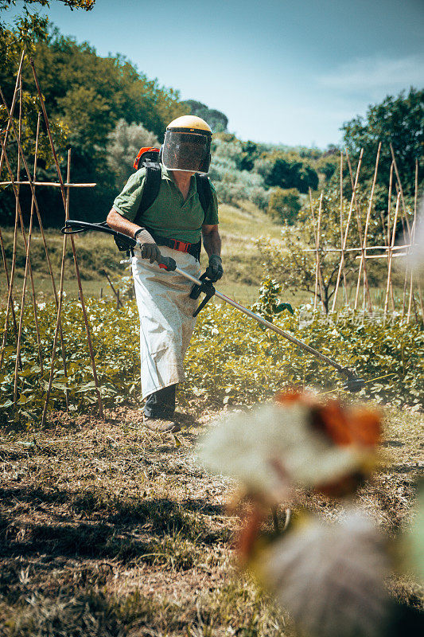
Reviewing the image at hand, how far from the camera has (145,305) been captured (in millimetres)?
3268

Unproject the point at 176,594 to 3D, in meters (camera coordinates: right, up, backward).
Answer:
(-0.13, -1.01, -1.63)

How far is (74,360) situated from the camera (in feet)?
13.3

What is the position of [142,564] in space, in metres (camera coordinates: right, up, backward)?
(-0.28, -0.99, -1.79)

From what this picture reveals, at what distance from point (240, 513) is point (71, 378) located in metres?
2.01

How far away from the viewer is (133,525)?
209 centimetres

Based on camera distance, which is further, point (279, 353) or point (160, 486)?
point (279, 353)

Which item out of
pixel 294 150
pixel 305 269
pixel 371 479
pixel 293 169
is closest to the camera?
pixel 371 479

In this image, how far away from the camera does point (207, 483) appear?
251 cm

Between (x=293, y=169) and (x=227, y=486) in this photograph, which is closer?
(x=227, y=486)

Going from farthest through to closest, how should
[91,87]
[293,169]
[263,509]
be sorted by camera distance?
[293,169] > [91,87] > [263,509]

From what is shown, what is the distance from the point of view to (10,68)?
23.2 ft

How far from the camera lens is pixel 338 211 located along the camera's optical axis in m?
10.3

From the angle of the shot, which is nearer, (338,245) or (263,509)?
(263,509)

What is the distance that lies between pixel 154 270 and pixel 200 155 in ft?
2.90

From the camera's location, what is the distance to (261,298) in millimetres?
5367

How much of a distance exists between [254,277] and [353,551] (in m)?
16.8

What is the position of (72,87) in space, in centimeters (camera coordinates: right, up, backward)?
(-1185, 1961, -3806)

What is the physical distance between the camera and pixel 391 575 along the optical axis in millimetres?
1666

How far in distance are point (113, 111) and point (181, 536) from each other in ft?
141

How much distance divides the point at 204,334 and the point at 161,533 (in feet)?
10.4

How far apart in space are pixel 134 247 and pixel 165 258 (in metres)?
0.25

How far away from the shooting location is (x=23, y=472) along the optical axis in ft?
8.34
